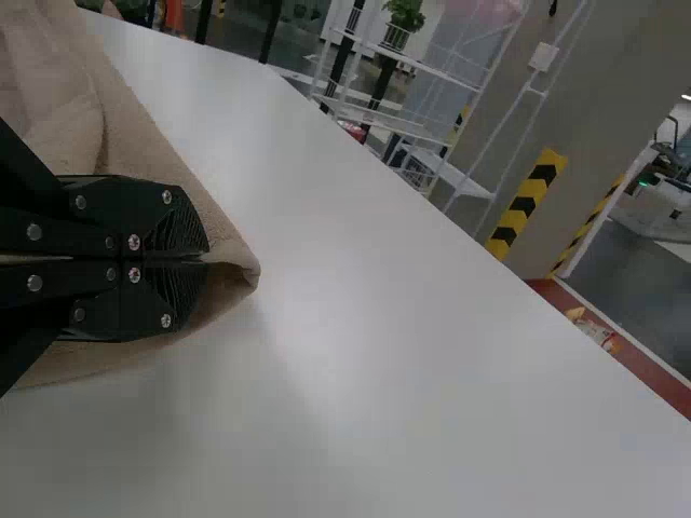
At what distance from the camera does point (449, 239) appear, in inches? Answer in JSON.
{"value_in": 21.0}
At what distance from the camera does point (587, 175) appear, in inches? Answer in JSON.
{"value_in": 90.5}
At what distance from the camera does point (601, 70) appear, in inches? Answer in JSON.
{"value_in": 74.8}
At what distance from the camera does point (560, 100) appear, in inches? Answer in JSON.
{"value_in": 80.6}
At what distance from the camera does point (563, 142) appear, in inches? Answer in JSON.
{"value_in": 81.2}
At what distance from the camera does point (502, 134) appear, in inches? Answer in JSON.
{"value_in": 91.3}
